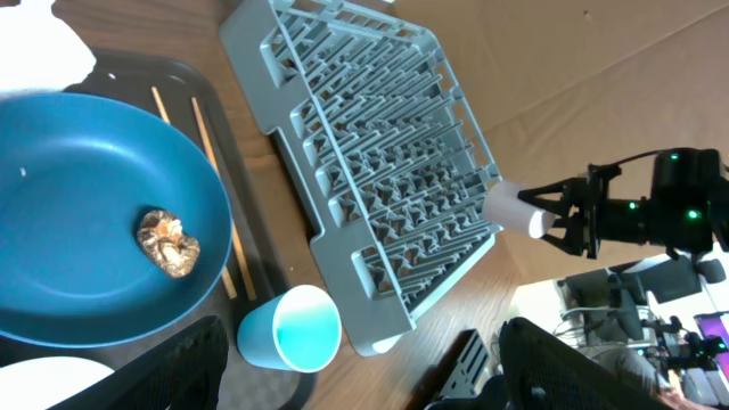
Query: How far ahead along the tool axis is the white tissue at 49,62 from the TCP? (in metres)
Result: The white tissue at 49,62 is 0.264m ahead.
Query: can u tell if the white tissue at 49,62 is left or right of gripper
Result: It's left for the white tissue at 49,62.
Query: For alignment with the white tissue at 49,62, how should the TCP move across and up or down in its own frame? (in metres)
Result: The gripper should go 0.272m left and 0.044m up.
